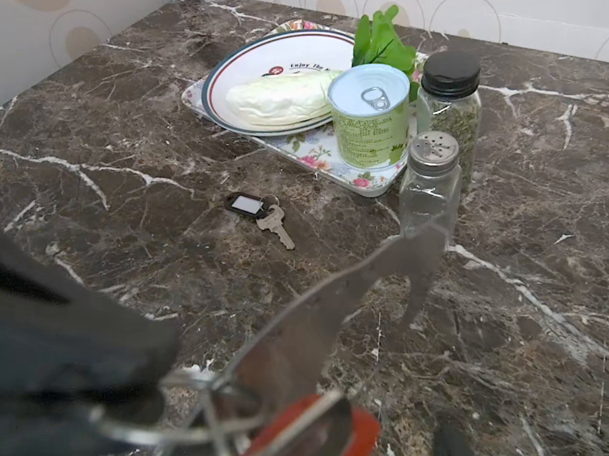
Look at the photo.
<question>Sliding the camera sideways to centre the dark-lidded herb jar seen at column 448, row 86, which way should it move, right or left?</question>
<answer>right</answer>
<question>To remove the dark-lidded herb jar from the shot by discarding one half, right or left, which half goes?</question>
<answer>right</answer>
